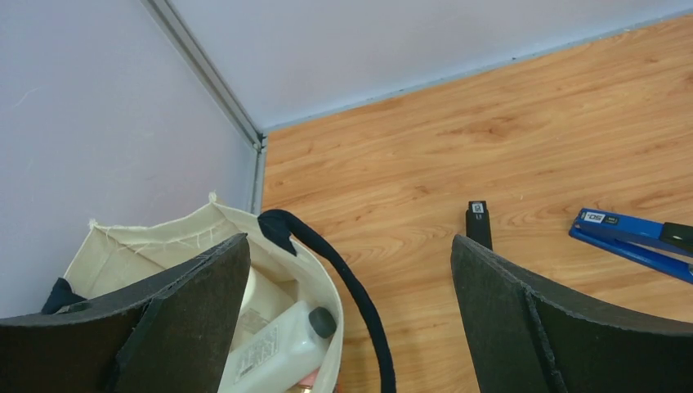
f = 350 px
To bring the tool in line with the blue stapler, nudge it right.
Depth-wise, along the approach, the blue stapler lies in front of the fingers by fifteen centimetres.
